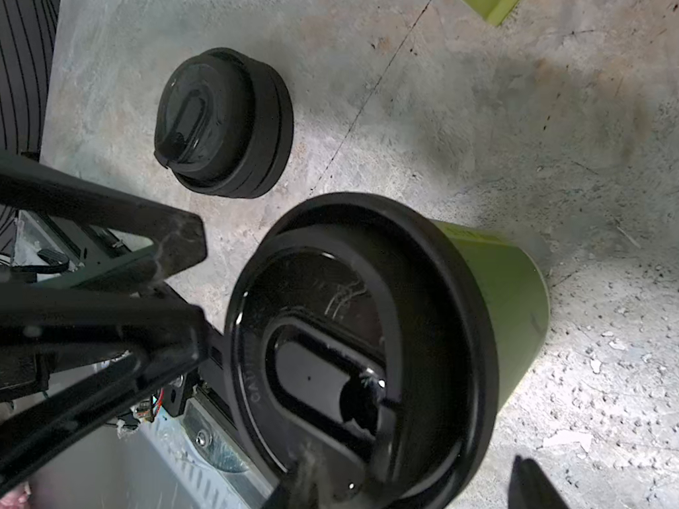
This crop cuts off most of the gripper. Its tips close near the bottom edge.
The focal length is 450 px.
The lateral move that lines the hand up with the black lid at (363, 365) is 1.1 centimeters to the left.
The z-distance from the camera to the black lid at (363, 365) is 11.2 centimeters.
